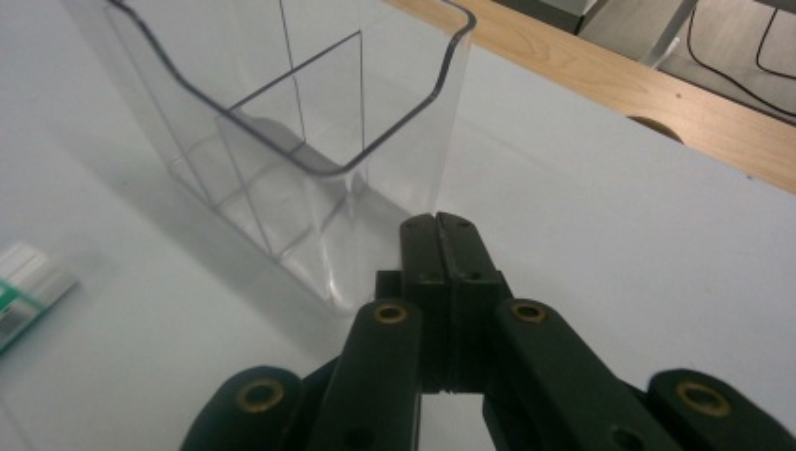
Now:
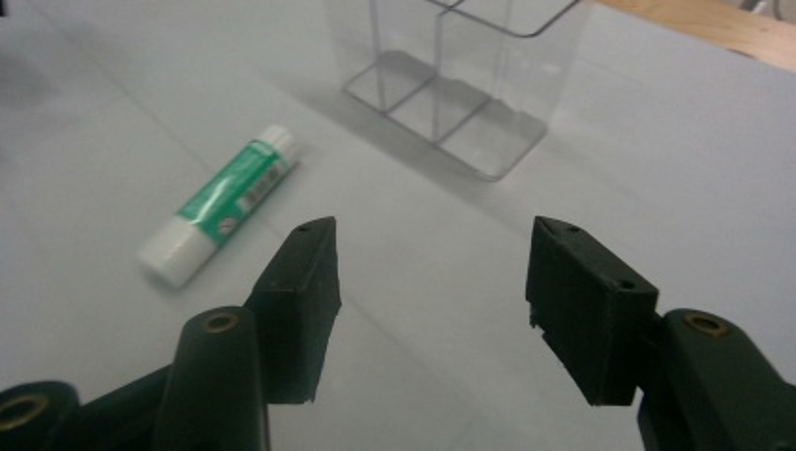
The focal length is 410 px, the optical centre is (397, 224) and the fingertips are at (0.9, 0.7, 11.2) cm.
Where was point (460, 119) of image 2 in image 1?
[304, 230]
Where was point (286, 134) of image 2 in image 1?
[38, 256]
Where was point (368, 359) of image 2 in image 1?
out of view
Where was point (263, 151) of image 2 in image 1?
out of view
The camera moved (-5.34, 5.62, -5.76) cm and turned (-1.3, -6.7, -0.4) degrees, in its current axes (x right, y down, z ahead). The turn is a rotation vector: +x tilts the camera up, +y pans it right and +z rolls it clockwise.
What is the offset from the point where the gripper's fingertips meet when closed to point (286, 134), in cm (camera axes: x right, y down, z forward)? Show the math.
Match in image 1: (38, 256)
Lens distortion: small
With the camera's turn undone = (38, 256) rotated by (1.3, 6.7, 0.4) degrees = (115, 242)
Parallax in x = 115 − 286 = -171 px
Pixels from centre = 115 − 397 = -282 px
Depth = (focal length × move right − pixels from centre × move ahead) / parallax = (410 × (-5.34) − (-282) × (-5.76)) / (-171) = (-2189.4 − 1624.32) / (-171) = -3813.72 / (-171) = 22.3 cm
Right of the camera = (x − centre x) × depth / focal length = (286 − 397) × 22.3 / 410 = -6.0 cm
Down from the camera = (y − centre y) × depth / focal length = (134 − 224) × 22.3 / 410 = -4.9 cm
From the fingertips = (right, down, depth) − fingertips = (-6.0, -4.9, 22.3) − (0.9, 0.7, 11.2) = (-6.9, -5.6, 11.1) cm
Between the fingers? no
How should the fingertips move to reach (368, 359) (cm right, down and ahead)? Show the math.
Match in image 1: out of view, so can't triangulate
Depth by eye ≈ 17.5 cm
Right of the camera = (x − centre x) × depth / focal length = (368 − 397) × 17.5 / 410 = -1.2 cm
Down from the camera = (y − centre y) × depth / focal length = (359 − 224) × 17.5 / 410 = 5.8 cm
From the fingertips = (right, down, depth) − fingertips = (-1.2, 5.8, 17.5) − (0.9, 0.7, 11.2) = (-2.1, 5.1, 6.3) cm
Between the fingers? no
